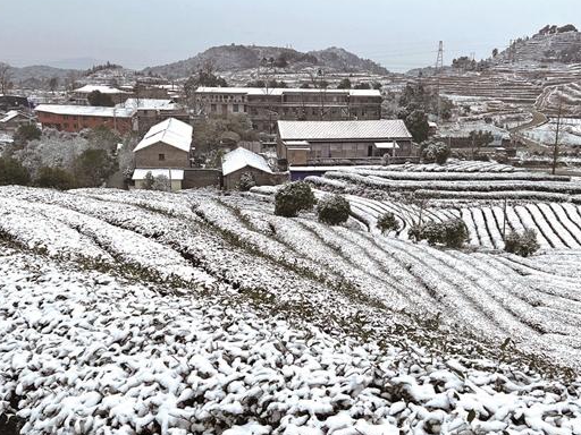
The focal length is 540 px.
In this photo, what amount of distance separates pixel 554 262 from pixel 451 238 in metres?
6.08

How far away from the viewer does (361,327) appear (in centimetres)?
790

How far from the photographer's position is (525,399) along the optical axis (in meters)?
4.91

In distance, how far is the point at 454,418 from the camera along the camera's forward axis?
4528 millimetres

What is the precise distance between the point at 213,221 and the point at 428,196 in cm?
3457

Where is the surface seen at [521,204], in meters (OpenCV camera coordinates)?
(22.57, -1.24, 52.81)

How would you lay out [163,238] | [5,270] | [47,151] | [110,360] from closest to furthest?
[110,360], [5,270], [163,238], [47,151]

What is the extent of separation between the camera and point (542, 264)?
30.9 meters

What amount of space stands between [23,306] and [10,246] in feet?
23.4

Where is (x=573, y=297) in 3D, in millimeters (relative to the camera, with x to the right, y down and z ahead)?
(12965, 3675, 24551)

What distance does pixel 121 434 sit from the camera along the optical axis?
500 cm

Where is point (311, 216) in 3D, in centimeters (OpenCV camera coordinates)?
(151, -1, 3856)

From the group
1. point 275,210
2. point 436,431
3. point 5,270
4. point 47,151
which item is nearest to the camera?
point 436,431

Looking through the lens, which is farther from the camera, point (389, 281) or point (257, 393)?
point (389, 281)

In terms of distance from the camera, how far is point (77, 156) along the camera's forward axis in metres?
65.2

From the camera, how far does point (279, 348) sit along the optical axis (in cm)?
601

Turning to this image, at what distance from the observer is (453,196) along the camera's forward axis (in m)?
55.4

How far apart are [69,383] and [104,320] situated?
3.86ft

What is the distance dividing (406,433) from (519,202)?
177 feet

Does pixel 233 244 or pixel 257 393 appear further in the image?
pixel 233 244

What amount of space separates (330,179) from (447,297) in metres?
44.2

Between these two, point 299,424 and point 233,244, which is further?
point 233,244

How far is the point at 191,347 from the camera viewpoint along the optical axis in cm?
608
